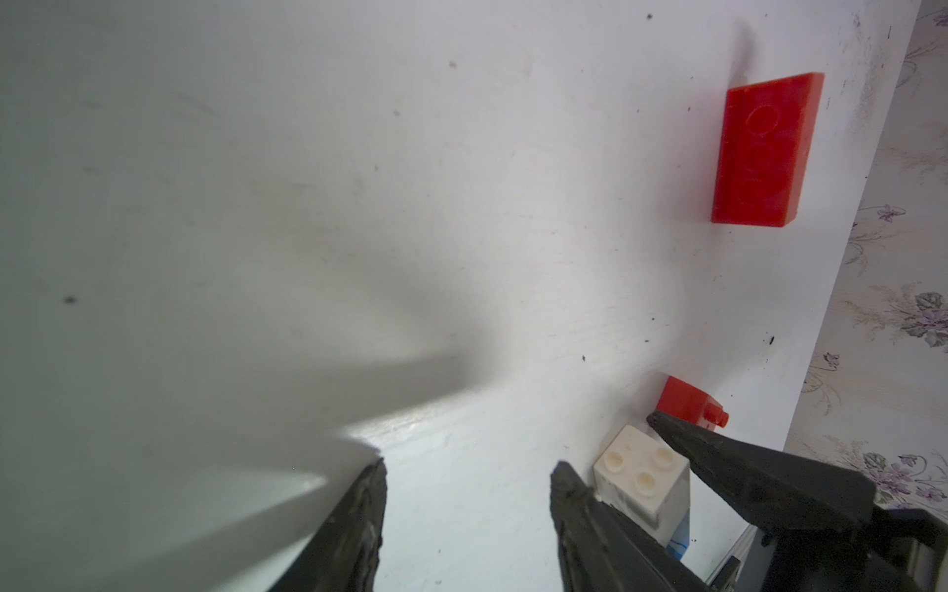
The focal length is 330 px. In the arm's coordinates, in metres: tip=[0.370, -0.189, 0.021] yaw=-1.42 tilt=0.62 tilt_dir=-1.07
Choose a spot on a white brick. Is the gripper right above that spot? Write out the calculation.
White brick: pixel (641, 476)
Spot straight below the gripper: (439, 443)
Gap right in the image ≈ 0.098 m
Gap up in the image ≈ -0.048 m
Image right, in the arm's axes = (cos(yaw), sin(yaw)) = (cos(-1.42), sin(-1.42)) = (0.150, -0.989)
Image up, in the arm's axes = (-sin(yaw), cos(yaw)) = (0.989, 0.150)
Move = gap right × image right + gap up × image up = 0.098 × (0.150, -0.989) + (-0.048) × (0.989, 0.150) = (-0.033, -0.104) m
Target = tip + move = (0.370, -0.189) + (-0.033, -0.104) = (0.337, -0.293) m
Length of the move = √((-0.033)² + (-0.104)²) = 0.109 m
Lined up (within 0.02 m)? 0.109 ≥ 0.02, so no
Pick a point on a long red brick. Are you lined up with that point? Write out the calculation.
Long red brick: pixel (765, 148)
Spot straight below the gripper: (439, 443)
Gap right in the image ≈ 0.180 m
Gap up in the image ≈ 0.096 m
Image right, in the arm's axes = (cos(yaw), sin(yaw)) = (cos(-1.42), sin(-1.42)) = (0.150, -0.989)
Image up, in the arm's axes = (-sin(yaw), cos(yaw)) = (0.989, 0.150)
Move = gap right × image right + gap up × image up = 0.180 × (0.150, -0.989) + 0.096 × (0.989, 0.150) = (0.122, -0.164) m
Target = tip + move = (0.370, -0.189) + (0.122, -0.164) = (0.492, -0.353) m
Length of the move = √(0.122² + (-0.164)²) = 0.204 m
Lined up (within 0.02 m)? 0.204 ≥ 0.02, so no
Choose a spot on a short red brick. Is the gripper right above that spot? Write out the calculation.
Short red brick: pixel (686, 399)
Spot straight below the gripper: (439, 443)
Gap right in the image ≈ 0.159 m
Gap up in the image ≈ -0.035 m, ignoring height (the point only appears above the landing spot because of the viewpoint)
Image right, in the arm's axes = (cos(yaw), sin(yaw)) = (cos(-1.42), sin(-1.42)) = (0.150, -0.989)
Image up, in the arm's axes = (-sin(yaw), cos(yaw)) = (0.989, 0.150)
Move = gap right × image right + gap up × image up = 0.159 × (0.150, -0.989) + (-0.035) × (0.989, 0.150) = (-0.011, -0.163) m
Target = tip + move = (0.370, -0.189) + (-0.011, -0.163) = (0.359, -0.352) m
Length of the move = √((-0.011)² + (-0.163)²) = 0.163 m
Lined up (within 0.02 m)? 0.163 ≥ 0.02, so no
